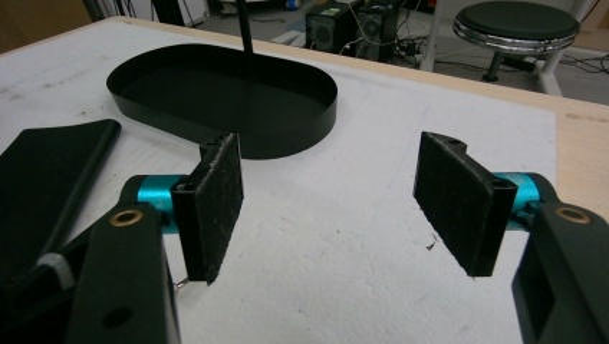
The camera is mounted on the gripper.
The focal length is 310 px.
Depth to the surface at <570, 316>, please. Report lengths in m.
0.052
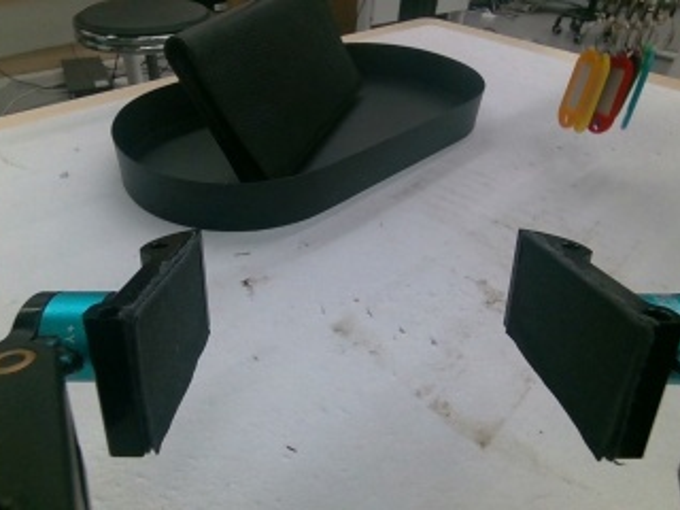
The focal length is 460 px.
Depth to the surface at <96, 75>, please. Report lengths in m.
1.882
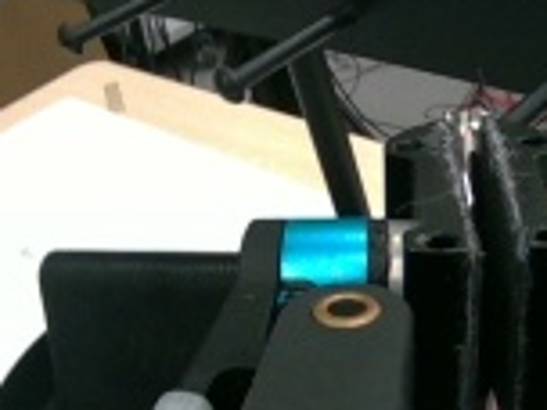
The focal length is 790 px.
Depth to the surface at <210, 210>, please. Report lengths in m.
0.483
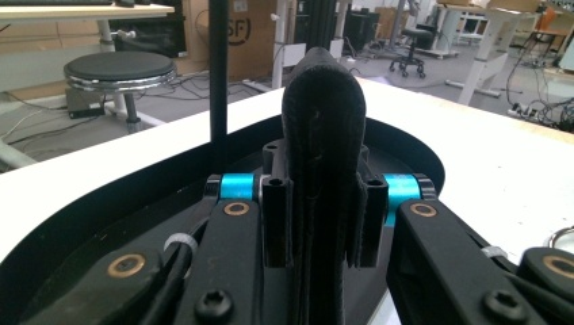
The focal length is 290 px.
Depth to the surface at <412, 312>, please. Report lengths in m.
0.067
